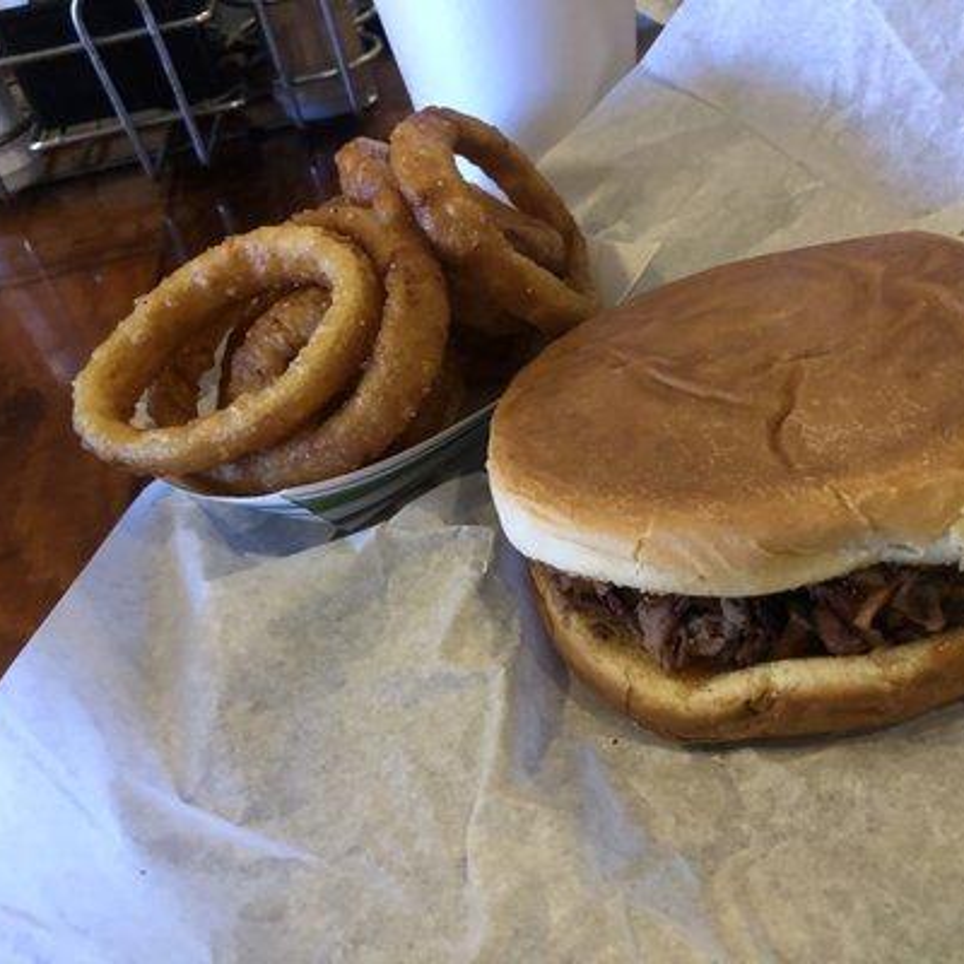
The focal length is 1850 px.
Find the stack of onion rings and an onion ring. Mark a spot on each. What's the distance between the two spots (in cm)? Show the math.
Stack of onion rings: pixel (341, 321), depth ≈ 39.5 cm
Onion ring: pixel (196, 314), depth ≈ 42.3 cm
Gap in the image plane ≈ 3.7 cm
Depth gap = 42.3 - 39.5 = 2.8 cm
Straight-line distance = √(gap in the image plane² + depth gap²) = √(3.7² + 2.8²) = 4.6 cm
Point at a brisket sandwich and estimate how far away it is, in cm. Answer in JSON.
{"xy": [823, 490], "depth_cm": 33.4}
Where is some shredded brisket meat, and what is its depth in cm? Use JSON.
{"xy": [876, 589], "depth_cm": 34.3}
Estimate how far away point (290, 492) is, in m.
0.400
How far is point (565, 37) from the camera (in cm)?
49.9
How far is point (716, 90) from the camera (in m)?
0.515
